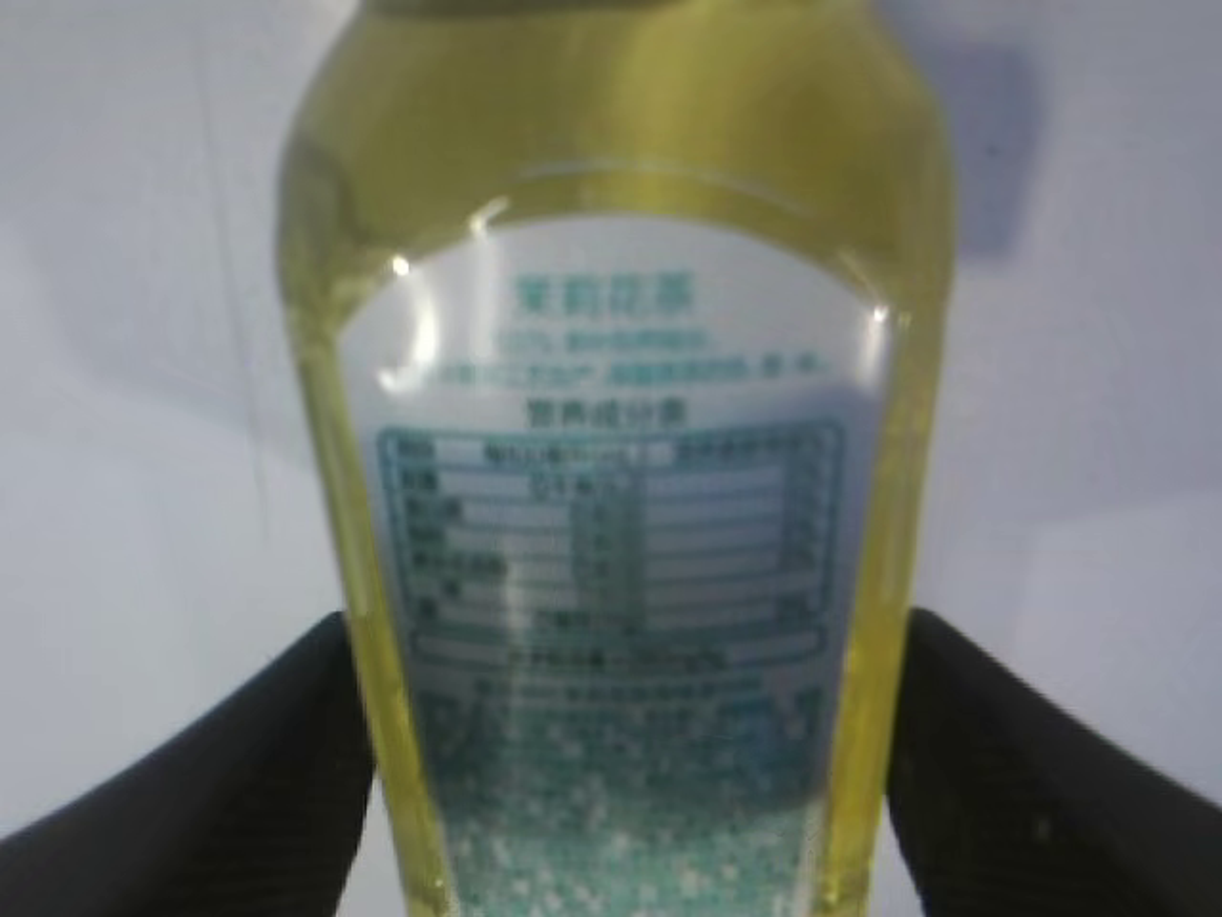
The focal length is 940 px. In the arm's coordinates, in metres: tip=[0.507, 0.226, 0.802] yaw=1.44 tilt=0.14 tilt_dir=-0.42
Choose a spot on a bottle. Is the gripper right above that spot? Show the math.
Bottle: at (617, 249)
Going straight down, the gripper lands at: (628, 675)
Offset right in the image ≈ -0.001 m
Offset up in the image ≈ 0.065 m
Image right, in the arm's axes = (cos(yaw), sin(yaw)) = (cos(1.44), sin(1.44)) = (0.130, 0.991)
Image up, in the arm's axes = (-sin(yaw), cos(yaw)) = (-0.991, 0.130)
Move = offset right * image right + offset up * image up = -0.001 * (0.130, 0.991) + 0.065 * (-0.991, 0.130) = (-0.065, 0.007) m
Goal = tip + move = (0.507, 0.226) + (-0.065, 0.007) = (0.442, 0.233) m
Distance to move = sqrt((-0.065)^2 + 0.007^2) = 0.065 m
Lined up (within 0.02 m)? 0.065 >= 0.02, so no
